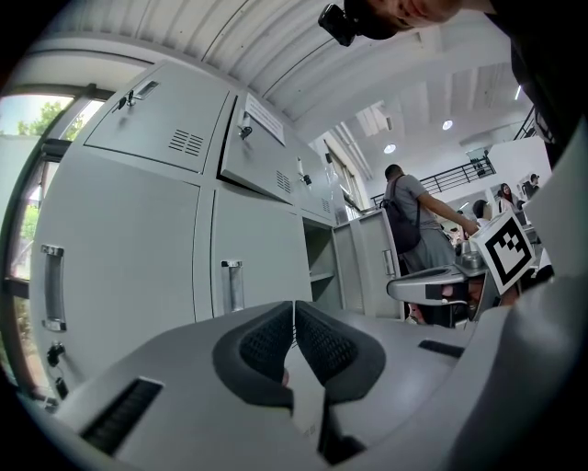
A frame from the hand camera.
<question>How much more distant than the open door at 368,266 is the backpack at 402,229?
A: 51.5 cm B: 76.0 cm C: 34.9 cm</question>
<answer>C</answer>
<question>Of the surface at 255,179 and the surface at 233,161, which has the smaller depth?
A: the surface at 255,179 B: the surface at 233,161</question>
<answer>B</answer>
<question>What is the depth value of the surface at 390,127?
A: 246.8 cm B: 520.0 cm C: 358.2 cm D: 170.0 cm</question>
<answer>C</answer>
